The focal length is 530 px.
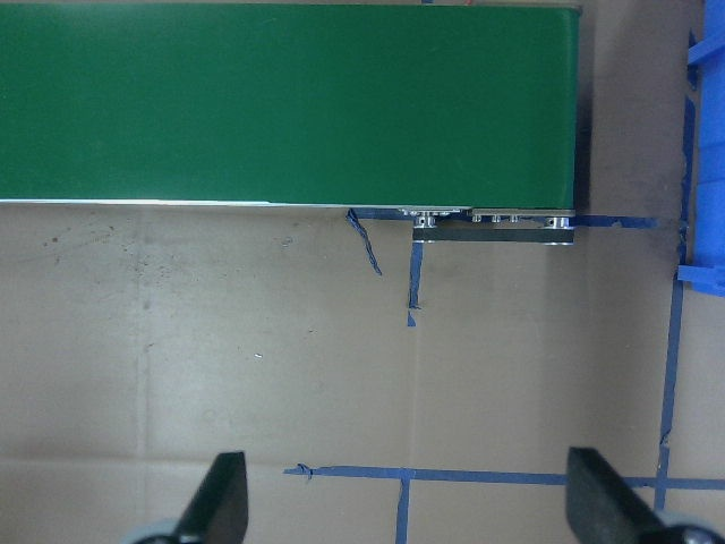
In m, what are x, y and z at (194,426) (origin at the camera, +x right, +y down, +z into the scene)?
(-0.158, 0.143, 0.489)

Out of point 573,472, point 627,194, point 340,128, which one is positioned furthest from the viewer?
point 627,194

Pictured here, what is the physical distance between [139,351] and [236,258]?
0.408 feet

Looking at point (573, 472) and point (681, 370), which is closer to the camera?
point (573, 472)

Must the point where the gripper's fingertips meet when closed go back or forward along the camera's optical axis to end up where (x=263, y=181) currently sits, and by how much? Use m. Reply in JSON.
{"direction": "forward", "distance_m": 0.243}

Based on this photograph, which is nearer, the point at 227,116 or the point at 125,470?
the point at 227,116

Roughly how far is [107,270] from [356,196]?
0.25 meters

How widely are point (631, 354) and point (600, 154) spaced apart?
0.18m

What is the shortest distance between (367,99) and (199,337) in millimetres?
259

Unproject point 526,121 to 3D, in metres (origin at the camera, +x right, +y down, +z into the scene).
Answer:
(0.122, -0.114, 0.398)

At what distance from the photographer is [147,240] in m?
0.48

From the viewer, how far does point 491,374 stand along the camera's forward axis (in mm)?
482

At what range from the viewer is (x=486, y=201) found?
40.2 centimetres

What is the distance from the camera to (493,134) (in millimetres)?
399

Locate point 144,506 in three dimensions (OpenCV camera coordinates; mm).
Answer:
(-207, 220, 494)

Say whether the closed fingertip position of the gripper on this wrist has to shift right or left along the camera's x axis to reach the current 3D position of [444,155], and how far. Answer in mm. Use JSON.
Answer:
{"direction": "right", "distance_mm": 49}

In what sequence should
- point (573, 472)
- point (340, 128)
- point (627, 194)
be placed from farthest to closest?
point (627, 194) > point (340, 128) > point (573, 472)

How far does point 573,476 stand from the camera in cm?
14.0

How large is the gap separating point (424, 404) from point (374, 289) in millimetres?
115

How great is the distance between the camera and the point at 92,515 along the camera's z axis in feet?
1.62

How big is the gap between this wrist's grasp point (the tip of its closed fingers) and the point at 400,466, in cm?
35.1

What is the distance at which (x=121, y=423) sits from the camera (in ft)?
1.60

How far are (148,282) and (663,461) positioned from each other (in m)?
0.50

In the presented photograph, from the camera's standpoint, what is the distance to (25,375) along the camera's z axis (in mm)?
487

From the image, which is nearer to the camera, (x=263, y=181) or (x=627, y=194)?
(x=263, y=181)

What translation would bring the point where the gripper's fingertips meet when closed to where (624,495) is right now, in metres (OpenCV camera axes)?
(0.046, -0.008, -0.043)

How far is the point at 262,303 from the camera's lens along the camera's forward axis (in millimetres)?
481
